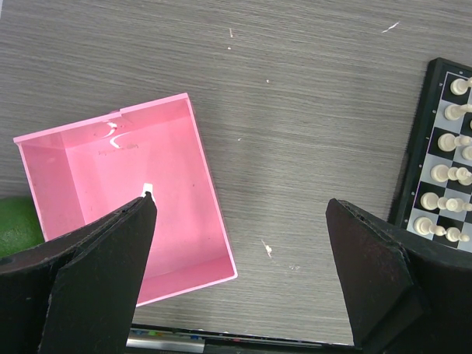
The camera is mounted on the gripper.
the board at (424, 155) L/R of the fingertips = right
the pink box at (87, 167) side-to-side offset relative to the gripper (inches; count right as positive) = -6.6
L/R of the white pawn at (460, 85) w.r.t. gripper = right
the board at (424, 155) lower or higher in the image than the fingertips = higher
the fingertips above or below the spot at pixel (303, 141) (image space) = below
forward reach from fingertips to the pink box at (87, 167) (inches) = 5.0
